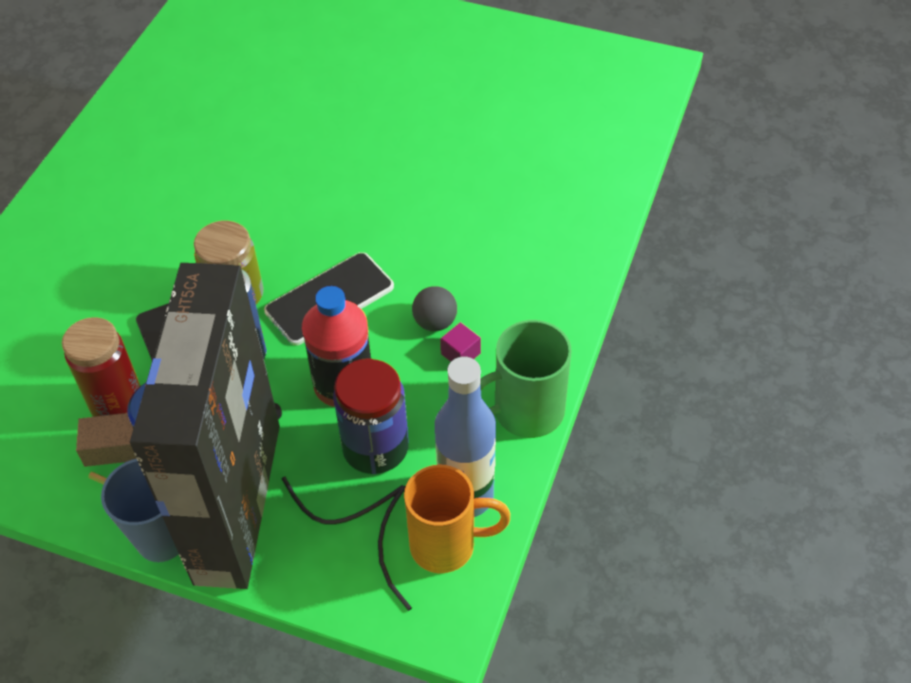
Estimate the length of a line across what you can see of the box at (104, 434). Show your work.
Actual size ≈ 5.2 cm
Edge pixels: (102, 415), (107, 463)
Size in the image = √((107 - 102)² + (463 - 415)²) = 48 px
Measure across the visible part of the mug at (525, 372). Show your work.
Actual size ≈ 13.1 cm
Edge pixels: (518, 436), (531, 319)
Size in the image = √((531 - 518)² + (436 - 319)²) = 118 px
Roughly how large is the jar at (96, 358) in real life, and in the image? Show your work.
Actual size ≈ 11.5 cm
Edge pixels: (81, 319), (119, 413)
Size in the image = √((119 - 81)² + (413 - 319)²) = 101 px
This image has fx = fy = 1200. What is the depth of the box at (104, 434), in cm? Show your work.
Distance from the camera = focal length · actual size / size in the image = 1200 · 5.2 / 48 = 130.0 cm
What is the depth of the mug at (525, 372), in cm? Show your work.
Distance from the camera = focal length · actual size / size in the image = 1200 · 13.1 / 118 = 133.2 cm
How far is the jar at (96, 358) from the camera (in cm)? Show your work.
Distance from the camera = focal length · actual size / size in the image = 1200 · 11.5 / 101 = 136.6 cm
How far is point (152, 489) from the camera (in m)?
1.07
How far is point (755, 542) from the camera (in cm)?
199.4
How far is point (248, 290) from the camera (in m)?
1.30
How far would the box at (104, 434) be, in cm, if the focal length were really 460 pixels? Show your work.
Distance from the camera = focal length · actual size / size in the image = 460 · 5.2 / 48 = 49.8 cm
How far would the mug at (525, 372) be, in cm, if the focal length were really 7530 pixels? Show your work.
Distance from the camera = focal length · actual size / size in the image = 7530 · 13.1 / 118 = 836.0 cm
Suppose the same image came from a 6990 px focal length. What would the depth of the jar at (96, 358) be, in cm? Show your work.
Distance from the camera = focal length · actual size / size in the image = 6990 · 11.5 / 101 = 795.9 cm
